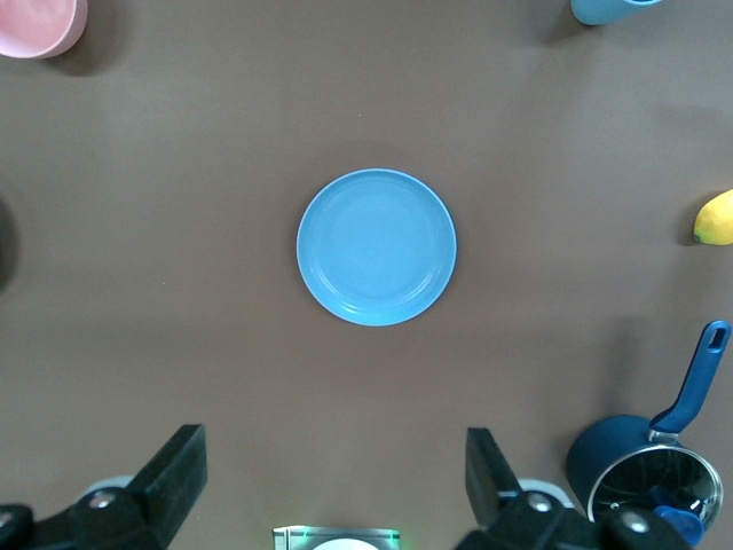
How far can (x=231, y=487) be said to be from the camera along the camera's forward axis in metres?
0.660

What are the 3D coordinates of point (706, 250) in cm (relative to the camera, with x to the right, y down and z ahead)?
(44.0, -3.5, 57.3)

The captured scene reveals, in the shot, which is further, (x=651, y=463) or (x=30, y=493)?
(x=30, y=493)

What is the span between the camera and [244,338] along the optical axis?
603 millimetres

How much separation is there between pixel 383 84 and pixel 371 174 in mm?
107

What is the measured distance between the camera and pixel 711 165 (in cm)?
54.8

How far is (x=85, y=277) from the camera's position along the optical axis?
0.584 metres

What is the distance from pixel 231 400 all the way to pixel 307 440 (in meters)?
0.123

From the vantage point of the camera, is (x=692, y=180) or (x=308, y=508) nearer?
(x=692, y=180)

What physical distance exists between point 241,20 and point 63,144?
0.882 feet

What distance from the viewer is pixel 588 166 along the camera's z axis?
549 millimetres

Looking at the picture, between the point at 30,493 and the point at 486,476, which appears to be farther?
the point at 30,493

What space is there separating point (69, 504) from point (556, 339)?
2.491ft

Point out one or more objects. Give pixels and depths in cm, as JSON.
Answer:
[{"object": "blue plate", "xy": [377, 246], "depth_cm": 57.0}, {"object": "blue pot", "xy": [643, 464], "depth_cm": 55.5}]

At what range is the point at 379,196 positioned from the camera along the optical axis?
554 mm

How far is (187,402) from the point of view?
0.627 metres

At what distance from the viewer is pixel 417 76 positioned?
0.525 m

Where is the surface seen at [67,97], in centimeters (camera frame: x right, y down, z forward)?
(-36.7, -21.7, 53.2)
